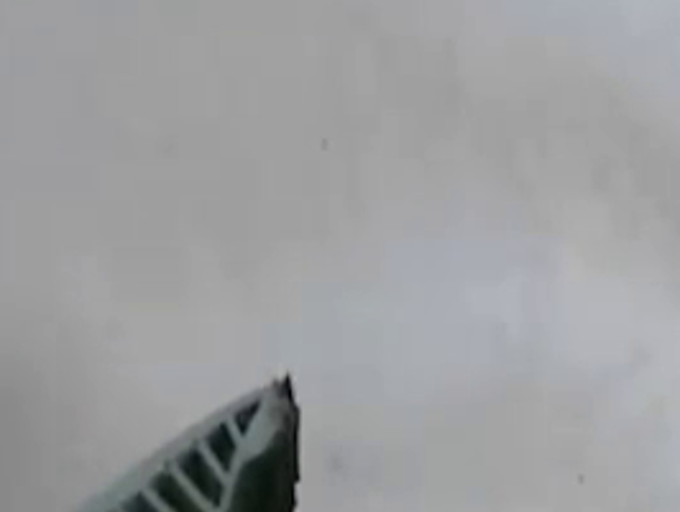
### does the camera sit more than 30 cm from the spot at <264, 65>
no

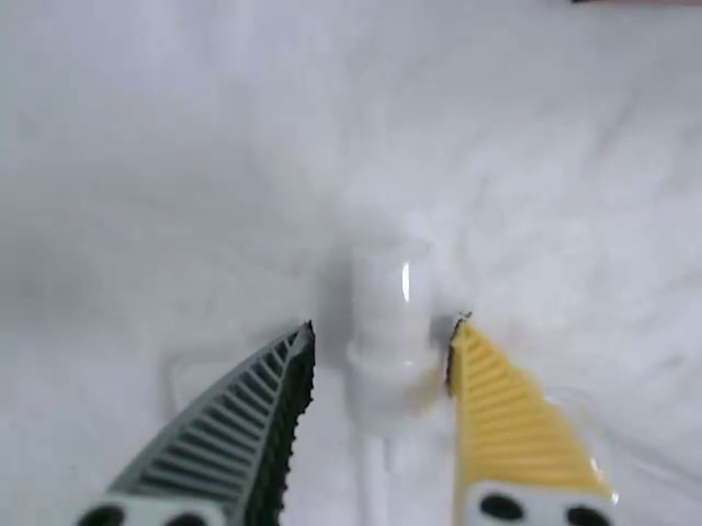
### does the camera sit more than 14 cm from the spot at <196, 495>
no

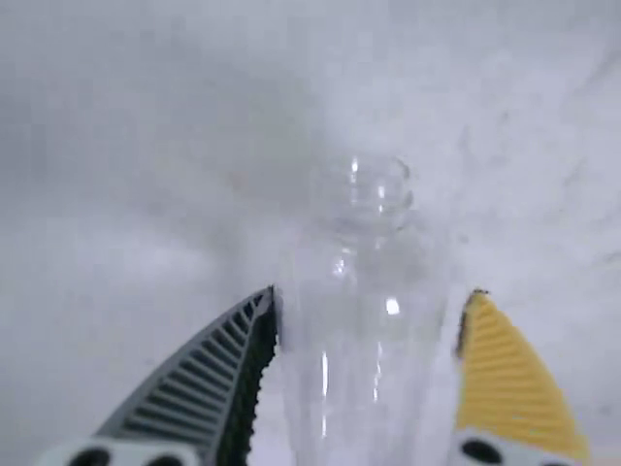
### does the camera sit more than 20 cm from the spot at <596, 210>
no

